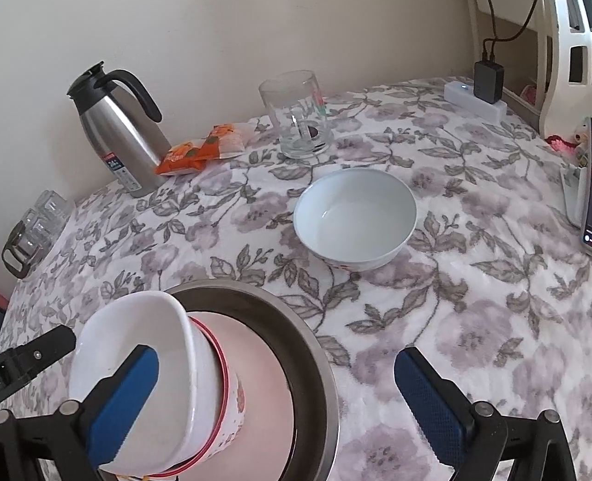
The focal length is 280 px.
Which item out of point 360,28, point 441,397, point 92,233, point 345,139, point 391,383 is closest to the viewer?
point 441,397

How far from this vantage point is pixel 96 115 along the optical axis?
0.367m

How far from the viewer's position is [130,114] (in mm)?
405

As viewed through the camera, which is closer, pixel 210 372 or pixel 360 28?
pixel 210 372

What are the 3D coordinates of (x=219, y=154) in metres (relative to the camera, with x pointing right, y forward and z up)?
(-0.124, 0.445, 0.145)

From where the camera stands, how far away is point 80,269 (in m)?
0.419

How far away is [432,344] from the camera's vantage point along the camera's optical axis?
20.6cm

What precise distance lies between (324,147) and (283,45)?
0.263 metres

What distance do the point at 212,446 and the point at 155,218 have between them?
38.7 centimetres

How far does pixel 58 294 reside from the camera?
0.401m

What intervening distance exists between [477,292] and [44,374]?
2.019ft

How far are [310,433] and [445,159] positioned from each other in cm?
34.8

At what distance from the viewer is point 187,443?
0.099m

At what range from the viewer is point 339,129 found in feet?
1.398

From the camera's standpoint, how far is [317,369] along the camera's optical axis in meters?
0.169

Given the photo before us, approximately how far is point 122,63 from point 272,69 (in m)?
0.315

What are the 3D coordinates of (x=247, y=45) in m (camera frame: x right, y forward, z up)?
(-0.086, 0.453, 0.382)

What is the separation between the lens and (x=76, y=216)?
0.576m

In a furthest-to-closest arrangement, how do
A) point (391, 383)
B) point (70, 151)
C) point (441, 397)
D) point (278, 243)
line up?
point (70, 151) > point (278, 243) > point (391, 383) > point (441, 397)

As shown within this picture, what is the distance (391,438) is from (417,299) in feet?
0.398

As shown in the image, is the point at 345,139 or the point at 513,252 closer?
the point at 513,252

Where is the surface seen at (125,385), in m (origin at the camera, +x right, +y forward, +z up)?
(-0.056, 0.073, -0.047)

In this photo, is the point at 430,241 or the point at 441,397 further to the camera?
the point at 430,241
